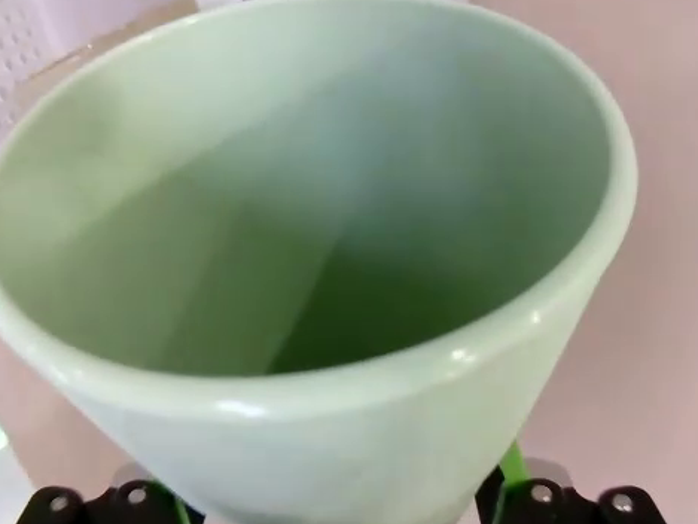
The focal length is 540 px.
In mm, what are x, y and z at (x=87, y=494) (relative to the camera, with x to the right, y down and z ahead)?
(-224, 200, 398)

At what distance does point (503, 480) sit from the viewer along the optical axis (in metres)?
0.102

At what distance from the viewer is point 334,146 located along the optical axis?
12.2 centimetres

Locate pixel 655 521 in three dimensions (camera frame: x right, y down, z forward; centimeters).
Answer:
(5.7, 4.8, 8.1)

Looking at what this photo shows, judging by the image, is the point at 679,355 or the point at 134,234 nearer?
the point at 134,234

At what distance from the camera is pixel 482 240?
0.114m

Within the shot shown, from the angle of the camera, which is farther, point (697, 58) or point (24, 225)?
point (697, 58)

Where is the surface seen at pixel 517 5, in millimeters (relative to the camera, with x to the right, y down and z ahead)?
(85, -129, 242)

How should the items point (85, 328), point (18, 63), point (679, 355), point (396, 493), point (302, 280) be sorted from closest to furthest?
point (396, 493) < point (85, 328) < point (302, 280) < point (18, 63) < point (679, 355)

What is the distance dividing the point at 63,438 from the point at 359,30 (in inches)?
16.05

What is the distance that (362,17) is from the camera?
0.104 m

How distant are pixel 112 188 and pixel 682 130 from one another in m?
0.274

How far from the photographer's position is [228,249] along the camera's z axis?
0.420 ft

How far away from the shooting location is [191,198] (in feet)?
0.386

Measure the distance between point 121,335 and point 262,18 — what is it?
0.237ft

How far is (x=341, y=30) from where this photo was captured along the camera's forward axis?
0.107m

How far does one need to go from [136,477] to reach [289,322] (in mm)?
61

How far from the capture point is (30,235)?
0.261 feet

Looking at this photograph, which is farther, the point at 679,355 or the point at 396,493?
the point at 679,355

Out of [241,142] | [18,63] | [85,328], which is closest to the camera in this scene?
[85,328]

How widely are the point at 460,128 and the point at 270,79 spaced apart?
0.043 metres

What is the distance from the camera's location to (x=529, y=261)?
0.325 feet

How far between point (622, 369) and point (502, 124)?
0.254 metres
